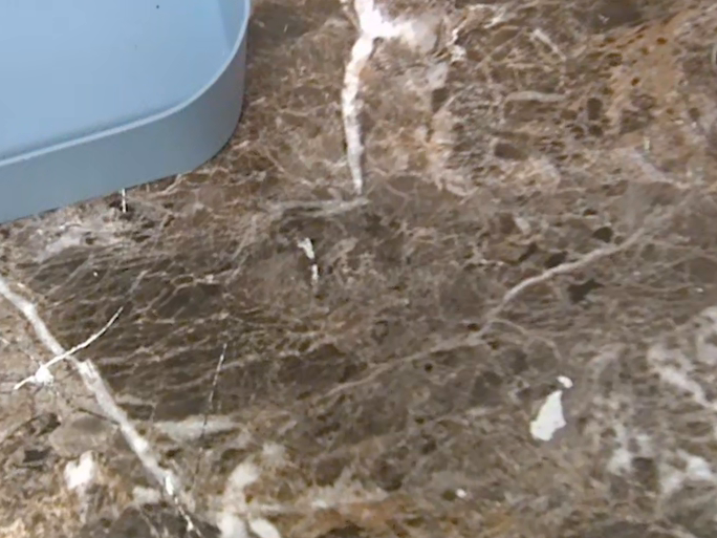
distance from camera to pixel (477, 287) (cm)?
approx. 18.6 centimetres
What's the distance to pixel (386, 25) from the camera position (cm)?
approx. 20.6 centimetres
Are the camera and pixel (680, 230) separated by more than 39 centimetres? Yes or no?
no
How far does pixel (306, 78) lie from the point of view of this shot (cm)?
approx. 20.1 centimetres
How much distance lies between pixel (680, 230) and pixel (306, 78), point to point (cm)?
approx. 9.8 centimetres
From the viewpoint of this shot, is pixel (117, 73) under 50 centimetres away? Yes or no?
yes
